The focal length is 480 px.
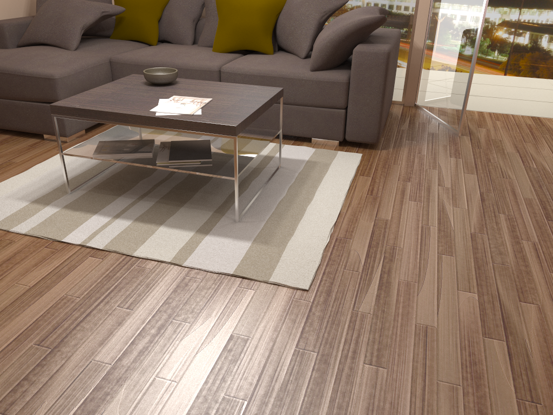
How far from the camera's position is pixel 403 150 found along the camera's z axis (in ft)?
12.2

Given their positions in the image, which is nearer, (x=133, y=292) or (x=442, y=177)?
(x=133, y=292)

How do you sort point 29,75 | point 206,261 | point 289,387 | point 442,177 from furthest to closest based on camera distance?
1. point 29,75
2. point 442,177
3. point 206,261
4. point 289,387

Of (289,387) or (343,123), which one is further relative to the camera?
(343,123)

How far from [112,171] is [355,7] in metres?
2.91

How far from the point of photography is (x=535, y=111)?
4.78 m

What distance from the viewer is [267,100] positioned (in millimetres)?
2833

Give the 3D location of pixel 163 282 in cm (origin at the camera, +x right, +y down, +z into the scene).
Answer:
(-51, 34, 216)

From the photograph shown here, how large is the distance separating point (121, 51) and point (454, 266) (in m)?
3.36

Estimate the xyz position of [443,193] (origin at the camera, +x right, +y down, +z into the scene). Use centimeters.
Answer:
(107, -9, 305)

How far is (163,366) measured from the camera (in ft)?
5.63

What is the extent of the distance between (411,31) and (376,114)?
1556mm

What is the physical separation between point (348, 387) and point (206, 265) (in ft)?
3.01

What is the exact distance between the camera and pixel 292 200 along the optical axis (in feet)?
9.52

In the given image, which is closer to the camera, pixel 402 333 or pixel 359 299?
pixel 402 333

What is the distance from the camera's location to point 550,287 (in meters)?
2.18

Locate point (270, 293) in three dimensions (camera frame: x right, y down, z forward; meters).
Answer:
(-0.03, 0.38, 2.10)

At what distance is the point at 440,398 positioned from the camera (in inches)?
63.5

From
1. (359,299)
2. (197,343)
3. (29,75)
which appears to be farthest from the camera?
(29,75)

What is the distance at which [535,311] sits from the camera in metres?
2.03

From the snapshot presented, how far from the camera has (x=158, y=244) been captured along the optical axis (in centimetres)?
243

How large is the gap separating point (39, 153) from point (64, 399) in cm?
244

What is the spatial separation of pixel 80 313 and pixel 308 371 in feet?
3.16
